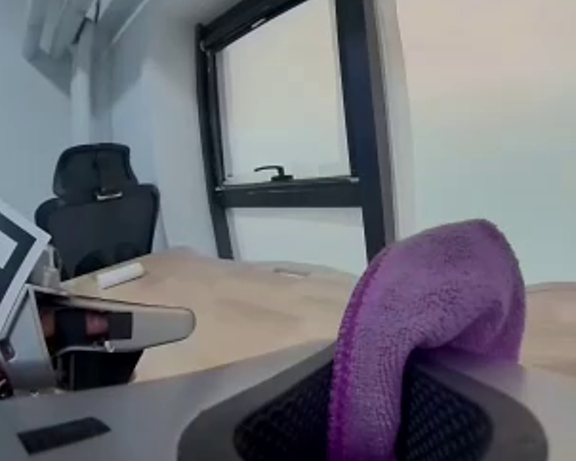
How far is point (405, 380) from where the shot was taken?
0.081 meters

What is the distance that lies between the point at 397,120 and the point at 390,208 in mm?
287

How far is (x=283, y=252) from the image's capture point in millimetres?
1297

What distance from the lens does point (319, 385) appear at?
0.084 m

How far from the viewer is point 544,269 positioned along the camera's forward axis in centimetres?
61.2

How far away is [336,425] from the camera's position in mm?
81

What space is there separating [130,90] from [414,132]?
1412mm

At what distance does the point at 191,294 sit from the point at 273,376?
65.5 centimetres

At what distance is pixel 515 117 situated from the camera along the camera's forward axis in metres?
0.575

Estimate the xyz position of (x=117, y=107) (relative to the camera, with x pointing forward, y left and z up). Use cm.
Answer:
(157.0, 101.7, 66.9)

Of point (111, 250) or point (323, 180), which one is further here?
point (111, 250)

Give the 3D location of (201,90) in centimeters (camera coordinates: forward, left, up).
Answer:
(135.6, 45.0, 66.6)

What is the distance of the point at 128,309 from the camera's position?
195 mm

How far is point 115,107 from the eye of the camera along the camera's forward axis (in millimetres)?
1597

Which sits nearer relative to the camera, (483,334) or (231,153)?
(483,334)

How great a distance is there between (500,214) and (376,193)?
0.378 metres

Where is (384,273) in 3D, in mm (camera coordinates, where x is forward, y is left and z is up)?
(88, -30, -14)

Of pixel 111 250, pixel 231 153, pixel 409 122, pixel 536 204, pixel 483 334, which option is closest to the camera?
pixel 483 334

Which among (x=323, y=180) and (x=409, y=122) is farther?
(x=323, y=180)

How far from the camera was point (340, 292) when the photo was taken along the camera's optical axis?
0.565m

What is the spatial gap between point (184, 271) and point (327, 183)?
21.16 inches

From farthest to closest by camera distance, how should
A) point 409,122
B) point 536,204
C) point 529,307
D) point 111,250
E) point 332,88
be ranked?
point 111,250 → point 332,88 → point 409,122 → point 536,204 → point 529,307

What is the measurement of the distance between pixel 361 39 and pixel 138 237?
1147 millimetres
